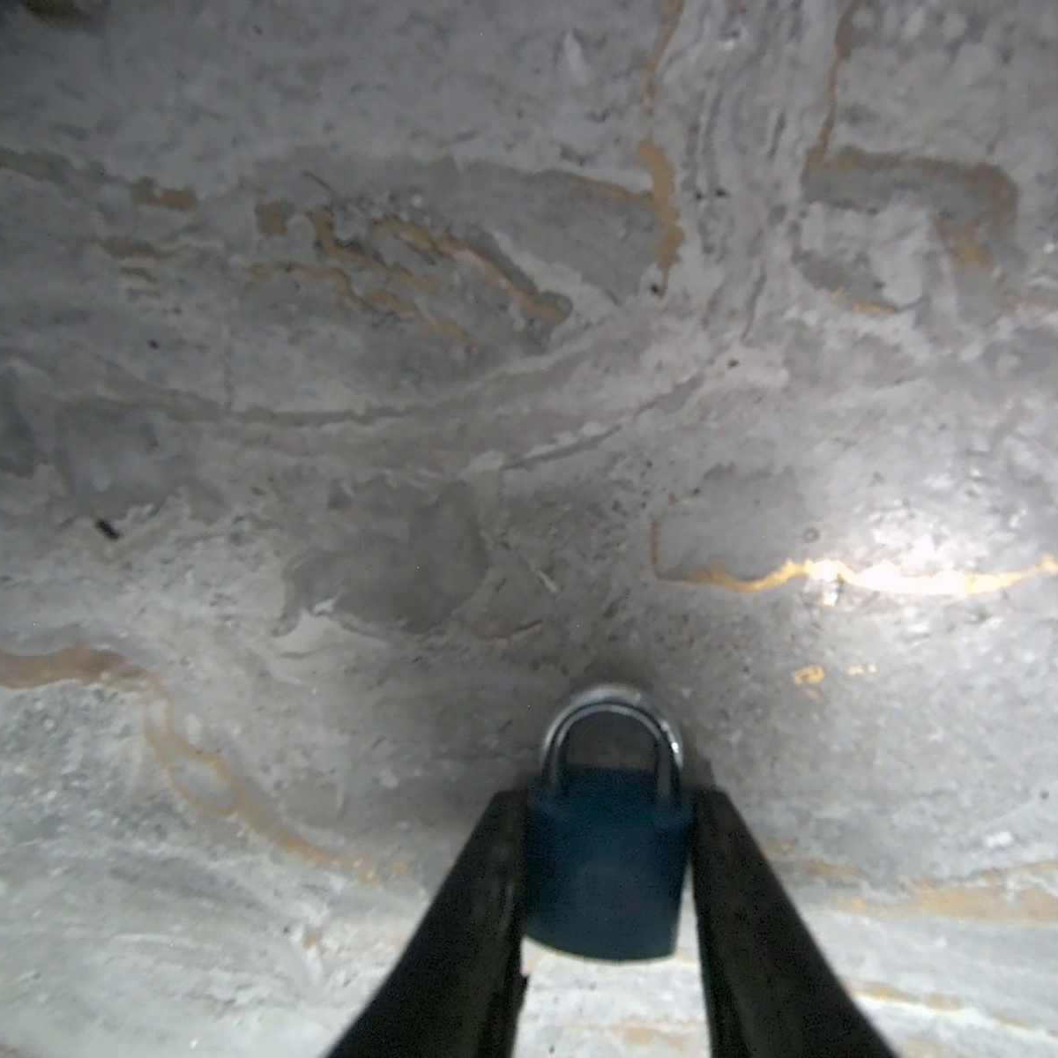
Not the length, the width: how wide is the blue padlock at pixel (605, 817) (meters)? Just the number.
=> 0.024
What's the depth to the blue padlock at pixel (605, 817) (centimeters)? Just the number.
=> 8.5
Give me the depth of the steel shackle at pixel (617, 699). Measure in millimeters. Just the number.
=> 91
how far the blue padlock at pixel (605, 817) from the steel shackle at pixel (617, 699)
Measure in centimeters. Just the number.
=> 1.5
